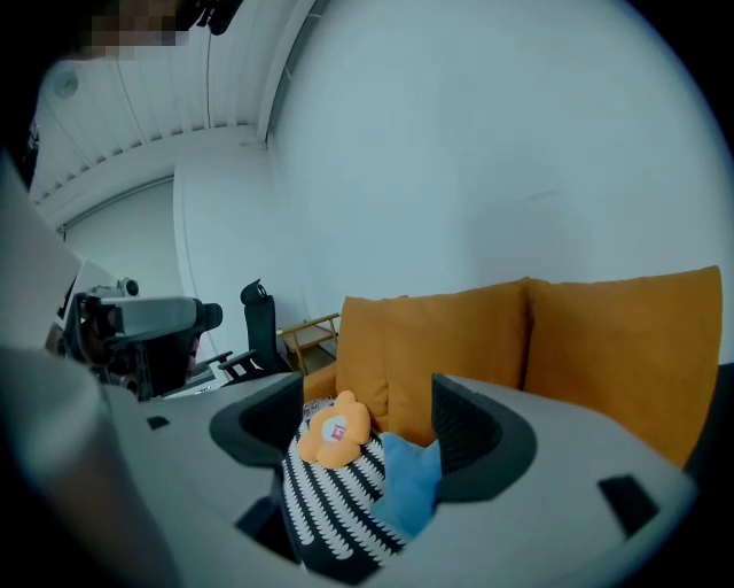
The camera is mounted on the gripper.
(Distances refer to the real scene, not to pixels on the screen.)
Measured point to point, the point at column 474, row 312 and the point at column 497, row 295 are 2.2 inches apart.
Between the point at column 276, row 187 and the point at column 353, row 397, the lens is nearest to the point at column 353, row 397.
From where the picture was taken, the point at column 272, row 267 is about 57.1 inches away.
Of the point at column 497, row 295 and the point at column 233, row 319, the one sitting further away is the point at column 233, row 319.
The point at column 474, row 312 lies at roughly 12.2 inches from the camera.
